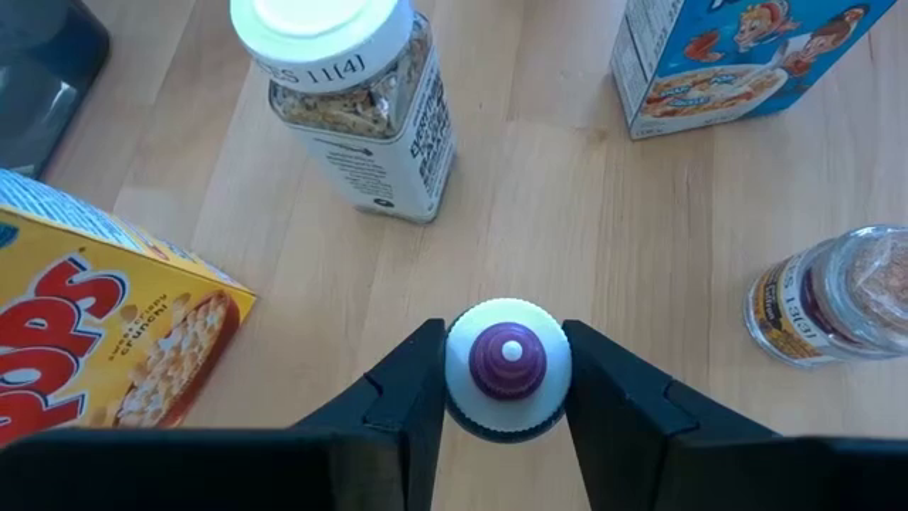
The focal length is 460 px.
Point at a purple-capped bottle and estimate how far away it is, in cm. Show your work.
Position in the image: (507, 381)
Edges: (508, 298), (508, 442)
Size in pixels = 442 − 298 = 144 px
Real size ≈ 3.0 cm
Distance = focal length × real size / size in pixels = 460 × 3.0 / 144 = 9.6 cm
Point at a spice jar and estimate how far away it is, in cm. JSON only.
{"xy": [355, 100], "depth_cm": 12.5}
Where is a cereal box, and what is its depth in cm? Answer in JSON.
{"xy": [100, 334], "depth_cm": 13.9}
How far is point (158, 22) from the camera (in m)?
0.26
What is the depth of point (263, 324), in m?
0.20
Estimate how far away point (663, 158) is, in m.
0.21
